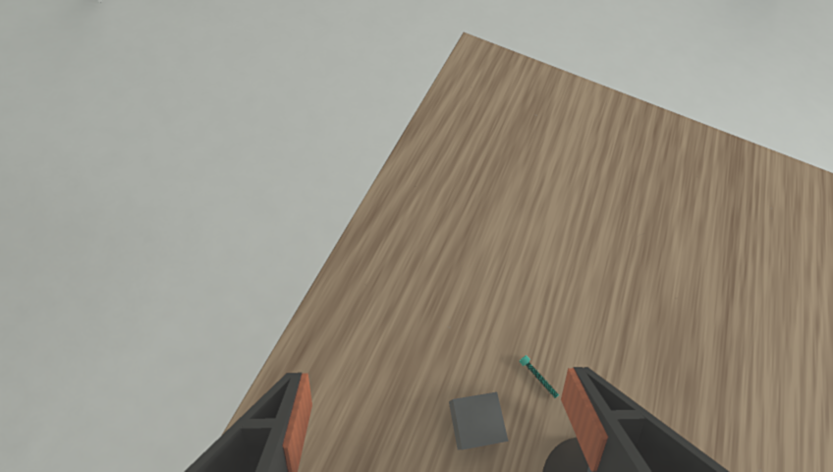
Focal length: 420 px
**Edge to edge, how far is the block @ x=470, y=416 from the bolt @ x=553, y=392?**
Approximately 3.9 centimetres

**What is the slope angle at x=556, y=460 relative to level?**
Approximately 90 degrees

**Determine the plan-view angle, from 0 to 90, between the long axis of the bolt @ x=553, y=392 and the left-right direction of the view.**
Approximately 50 degrees

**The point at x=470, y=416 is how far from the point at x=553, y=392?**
Approximately 8.3 centimetres

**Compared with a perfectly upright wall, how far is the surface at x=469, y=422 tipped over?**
Approximately 90 degrees

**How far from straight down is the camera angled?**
Approximately 27 degrees

